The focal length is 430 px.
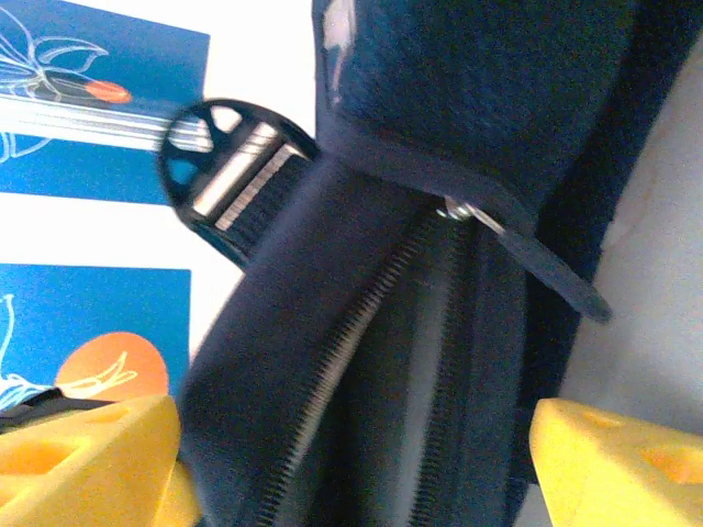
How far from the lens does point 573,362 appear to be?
0.567 feet

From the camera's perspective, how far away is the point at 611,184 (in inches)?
6.19

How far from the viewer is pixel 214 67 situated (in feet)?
1.899

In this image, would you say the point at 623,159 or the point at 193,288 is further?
the point at 193,288

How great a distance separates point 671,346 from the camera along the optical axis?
5.48 inches

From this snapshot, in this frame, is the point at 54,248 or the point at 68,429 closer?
the point at 68,429

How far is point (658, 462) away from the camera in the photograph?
7.1 cm

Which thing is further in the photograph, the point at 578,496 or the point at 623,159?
the point at 623,159

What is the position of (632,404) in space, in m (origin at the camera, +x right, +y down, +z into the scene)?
(0.099, 0.050, 0.150)

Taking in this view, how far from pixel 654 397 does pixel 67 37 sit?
0.664m

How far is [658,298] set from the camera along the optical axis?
0.471ft

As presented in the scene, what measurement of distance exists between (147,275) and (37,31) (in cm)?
35.8

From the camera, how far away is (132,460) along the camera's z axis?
0.251ft

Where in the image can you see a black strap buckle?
(232, 177)

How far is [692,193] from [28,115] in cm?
83.2

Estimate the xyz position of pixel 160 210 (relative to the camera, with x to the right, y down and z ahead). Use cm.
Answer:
(-32.0, -9.1, 73.1)

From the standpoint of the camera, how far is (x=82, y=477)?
6.3cm

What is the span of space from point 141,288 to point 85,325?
9.7cm
